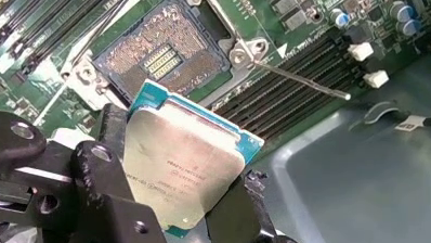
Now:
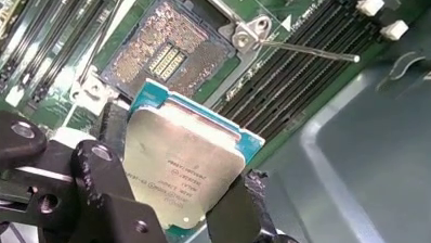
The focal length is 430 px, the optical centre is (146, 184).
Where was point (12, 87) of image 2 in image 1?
[3, 53]
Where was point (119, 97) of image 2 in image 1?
[109, 86]
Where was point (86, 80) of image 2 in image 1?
[79, 63]
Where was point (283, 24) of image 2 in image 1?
[278, 50]
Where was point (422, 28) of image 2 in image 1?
[398, 82]
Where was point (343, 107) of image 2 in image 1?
[316, 140]
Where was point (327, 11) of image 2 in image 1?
[321, 47]
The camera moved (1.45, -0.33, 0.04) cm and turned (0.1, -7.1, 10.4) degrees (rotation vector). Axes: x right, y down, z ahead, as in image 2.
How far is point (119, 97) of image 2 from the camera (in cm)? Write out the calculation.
Match in image 1: (109, 86)
Lens distortion: small
Corrected for the turn = (109, 86) rotated by (-0.1, 7.1, -10.4) degrees = (145, 91)
Parallax in x = 145 - 119 = 26 px
Pixels from centre = 145 - 146 = -1 px
Depth = (focal length * move right - pixels from centre * move ahead) / parallax = (430 * 1.45 - (-1) * 0.04) / 26 = (623.5 - (-0.04)) / 26 = 623.54 / 26 = 24.0 cm
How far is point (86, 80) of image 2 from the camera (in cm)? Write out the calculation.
Match in image 1: (79, 63)
Lens distortion: small
Corrected for the turn = (79, 63) rotated by (-0.1, 7.1, -10.4) degrees = (112, 75)
Parallax in x = 112 - 86 = 26 px
Pixels from centre = 112 - 146 = -34 px
Depth = (focal length * move right - pixels from centre * move ahead) / parallax = (430 * 1.45 - (-34) * 0.04) / 26 = (623.5 - (-1.36)) / 26 = 624.86 / 26 = 24.0 cm
